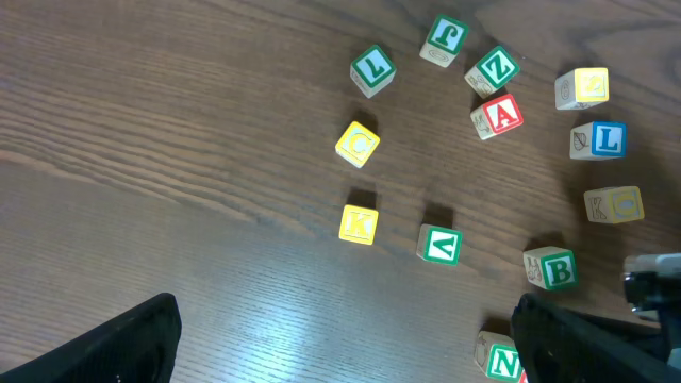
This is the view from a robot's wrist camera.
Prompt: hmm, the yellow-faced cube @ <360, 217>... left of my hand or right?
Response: Right.

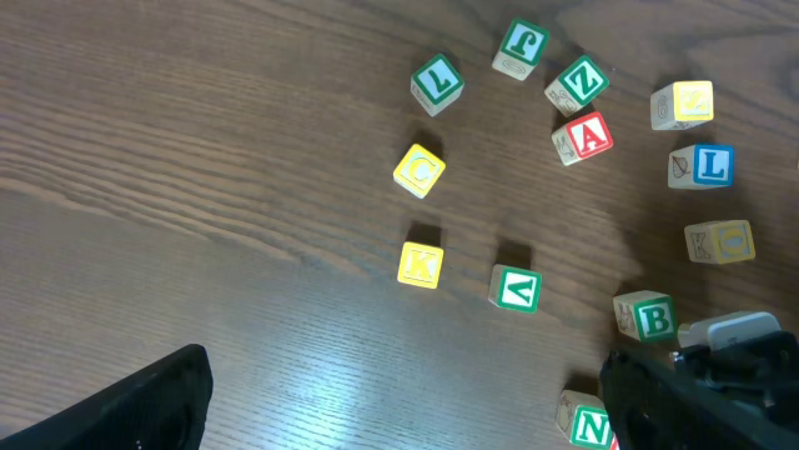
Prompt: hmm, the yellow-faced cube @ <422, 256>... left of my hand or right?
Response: Right.

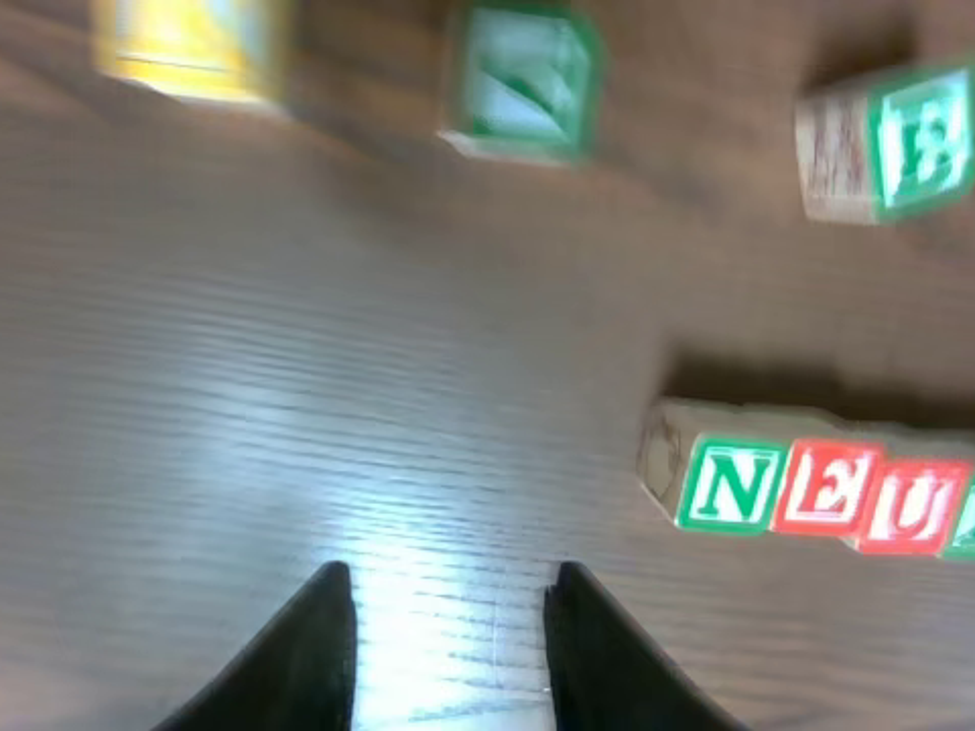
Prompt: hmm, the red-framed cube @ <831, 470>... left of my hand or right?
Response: Right.

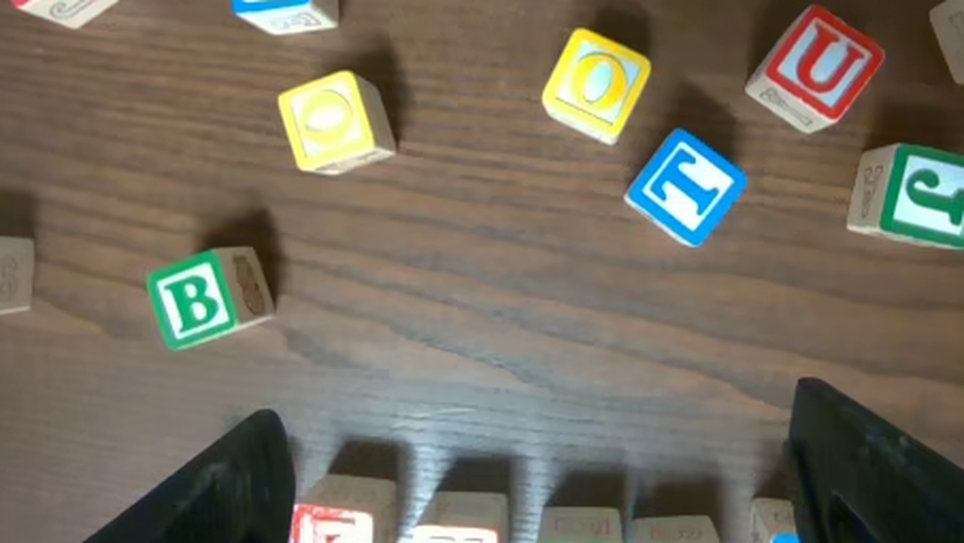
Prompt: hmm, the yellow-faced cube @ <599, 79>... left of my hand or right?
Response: Right.

